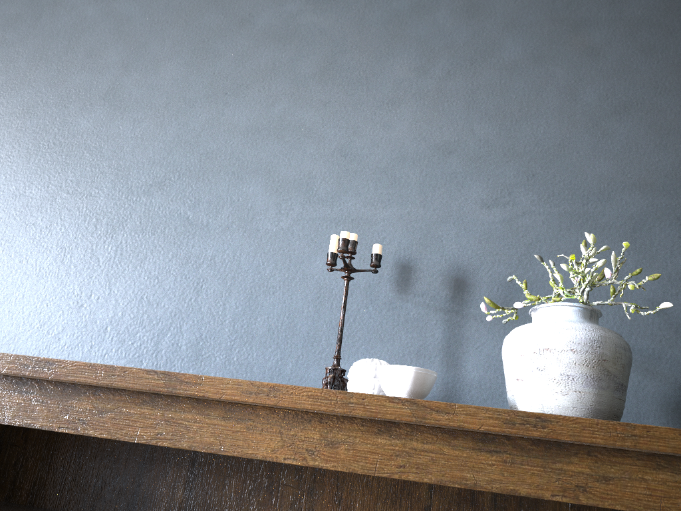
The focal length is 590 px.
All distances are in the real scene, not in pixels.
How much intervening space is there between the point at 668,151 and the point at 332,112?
3.05 feet

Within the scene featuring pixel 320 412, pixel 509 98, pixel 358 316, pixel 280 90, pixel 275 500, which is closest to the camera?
pixel 320 412

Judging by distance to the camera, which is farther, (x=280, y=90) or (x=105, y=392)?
(x=280, y=90)

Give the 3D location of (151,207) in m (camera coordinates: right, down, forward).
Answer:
(-0.57, -0.17, 1.77)

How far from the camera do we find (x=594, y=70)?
168cm

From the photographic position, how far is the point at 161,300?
166 cm

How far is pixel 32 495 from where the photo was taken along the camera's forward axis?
1495mm

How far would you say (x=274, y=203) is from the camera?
1705mm

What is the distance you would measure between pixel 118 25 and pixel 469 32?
119 cm

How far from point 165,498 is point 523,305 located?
964 millimetres

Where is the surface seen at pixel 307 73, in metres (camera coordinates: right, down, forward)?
(-0.10, -0.60, 1.84)

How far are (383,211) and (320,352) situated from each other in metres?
0.42

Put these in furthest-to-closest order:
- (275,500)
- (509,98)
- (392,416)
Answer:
(509,98), (275,500), (392,416)

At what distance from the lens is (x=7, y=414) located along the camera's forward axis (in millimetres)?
1166

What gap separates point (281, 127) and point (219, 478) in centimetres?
101

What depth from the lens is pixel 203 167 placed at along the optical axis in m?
1.79

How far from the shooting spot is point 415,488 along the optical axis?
1353 millimetres

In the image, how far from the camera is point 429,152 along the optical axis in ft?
5.51

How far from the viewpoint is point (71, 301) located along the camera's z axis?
1711mm

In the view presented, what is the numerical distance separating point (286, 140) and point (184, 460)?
3.09 ft

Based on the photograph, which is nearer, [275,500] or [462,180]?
[275,500]

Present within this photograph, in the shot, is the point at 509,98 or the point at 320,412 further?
the point at 509,98

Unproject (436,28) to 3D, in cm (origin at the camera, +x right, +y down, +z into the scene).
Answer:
(30, -73, 181)
